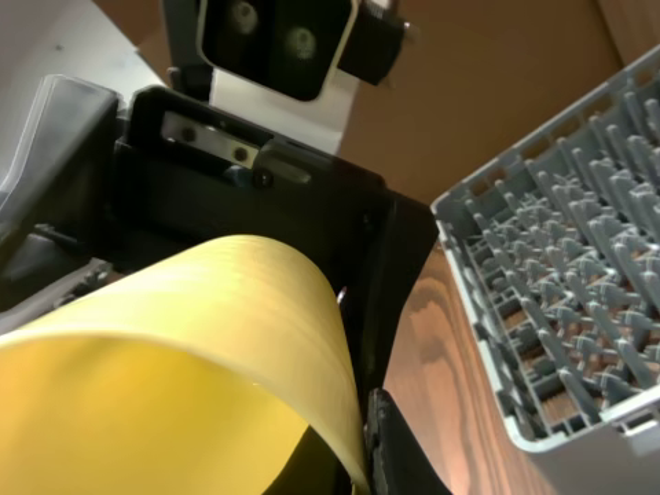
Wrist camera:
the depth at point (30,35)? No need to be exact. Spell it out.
Three hundred eight centimetres.
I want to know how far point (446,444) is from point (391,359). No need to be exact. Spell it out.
Nineteen centimetres.
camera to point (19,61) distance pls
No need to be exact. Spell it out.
Three hundred sixteen centimetres.
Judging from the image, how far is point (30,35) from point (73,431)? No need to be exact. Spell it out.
Three hundred eighty-four centimetres.
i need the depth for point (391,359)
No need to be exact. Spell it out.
Sixty-eight centimetres.
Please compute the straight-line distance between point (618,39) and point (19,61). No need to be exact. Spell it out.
Three hundred sixty-seven centimetres.
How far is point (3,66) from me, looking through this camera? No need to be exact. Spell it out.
Three hundred seventeen centimetres.
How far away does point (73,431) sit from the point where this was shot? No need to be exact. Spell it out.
Ten centimetres.
